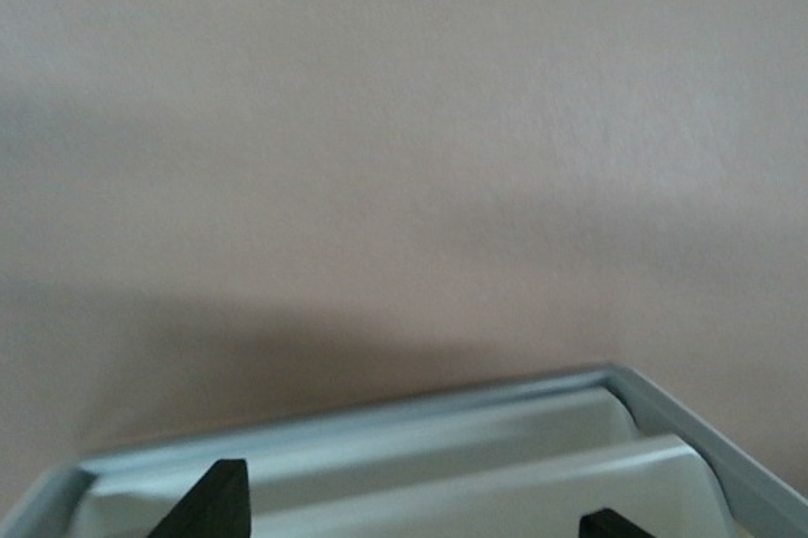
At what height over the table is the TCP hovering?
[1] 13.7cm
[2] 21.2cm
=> [1] 13.7cm
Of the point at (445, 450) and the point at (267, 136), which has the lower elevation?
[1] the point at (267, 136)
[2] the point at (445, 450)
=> [1] the point at (267, 136)
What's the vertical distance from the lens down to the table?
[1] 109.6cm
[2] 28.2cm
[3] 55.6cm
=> [2] 28.2cm
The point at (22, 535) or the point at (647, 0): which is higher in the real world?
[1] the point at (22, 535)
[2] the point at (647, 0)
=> [1] the point at (22, 535)
